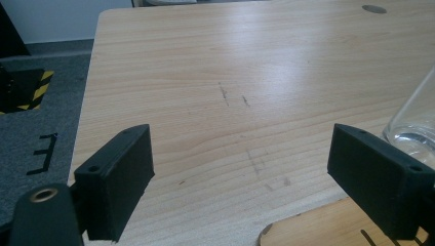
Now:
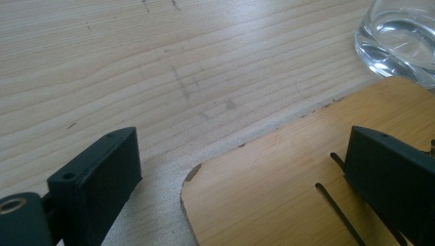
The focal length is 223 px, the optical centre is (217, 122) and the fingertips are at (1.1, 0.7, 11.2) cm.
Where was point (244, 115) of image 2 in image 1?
[296, 191]
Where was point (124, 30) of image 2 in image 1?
[212, 117]
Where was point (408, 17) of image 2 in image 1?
[420, 132]
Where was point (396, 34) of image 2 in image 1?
[410, 143]
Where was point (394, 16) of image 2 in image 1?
[408, 130]
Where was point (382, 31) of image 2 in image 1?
[398, 139]
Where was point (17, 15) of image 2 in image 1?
[145, 100]
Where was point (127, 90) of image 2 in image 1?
[217, 162]
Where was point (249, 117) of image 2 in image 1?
[300, 193]
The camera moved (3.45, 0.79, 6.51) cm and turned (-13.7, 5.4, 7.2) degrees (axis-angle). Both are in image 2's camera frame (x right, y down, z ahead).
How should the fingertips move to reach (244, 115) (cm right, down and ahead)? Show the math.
In image 1: (296, 191)
Lens distortion: small
With the camera's turn undone = (296, 191) rotated by (13.7, -5.4, -7.2) degrees = (275, 126)
Parallax in x = 275 - 244 = 31 px
Pixels from centre = 275 - 217 = 58 px
Depth = (focal length * move right - pixels from centre * move ahead) / parallax = (223 * 3.45 - 58 * 6.51) / 31 = (769.35 - 377.58) / 31 = 391.77 / 31 = 12.6 cm
Right of the camera = (x - centre x) * depth / focal length = (244 - 217) * 12.6 / 223 = 1.5 cm
Down from the camera = (y - centre y) * depth / focal length = (115 - 122) * 12.6 / 223 = -0.4 cm
From the fingertips = (right, down, depth) - fingertips = (1.5, -0.4, 12.6) - (1.1, 0.7, 11.2) = (0.4, -1.1, 1.4) cm
Would the fingertips close on that exact spot? no
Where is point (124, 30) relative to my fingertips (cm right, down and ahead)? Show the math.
In image 1: (212, 117)
Lens distortion: small
With the camera's turn undone = (212, 117) rotated by (13.7, -5.4, -7.2) degrees = (186, 64)
Parallax in x = 186 - 124 = 62 px
Pixels from centre = 186 - 217 = -31 px
Depth = (focal length * move right - pixels from centre * move ahead) / parallax = (223 * 3.45 - (-31) * 6.51) / 62 = (769.35 - (-201.81)) / 62 = 971.16 / 62 = 15.7 cm
Right of the camera = (x - centre x) * depth / focal length = (124 - 217) * 15.7 / 223 = -6.5 cm
Down from the camera = (y - centre y) * depth / focal length = (30 - 122) * 15.7 / 223 = -6.5 cm
From the fingertips = (right, down, depth) - fingertips = (-6.5, -6.5, 15.7) - (1.1, 0.7, 11.2) = (-7.6, -7.2, 4.5) cm
Would the fingertips close on that exact spot? no
